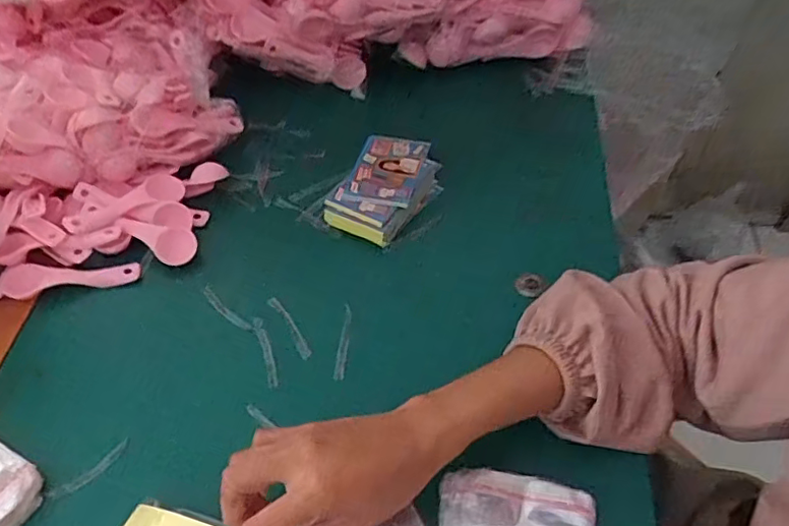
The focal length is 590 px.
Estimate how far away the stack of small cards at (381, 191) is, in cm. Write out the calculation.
Opposite edges: (420, 140), (353, 236)
Real size ~ 10.7 cm
Size in pixels = sqrt((420 - 353)**2 + (236 - 140)**2) = 117 px
Depth = focal length * real size / size in pixels = 590 * 10.7 / 117 = 54.0 cm
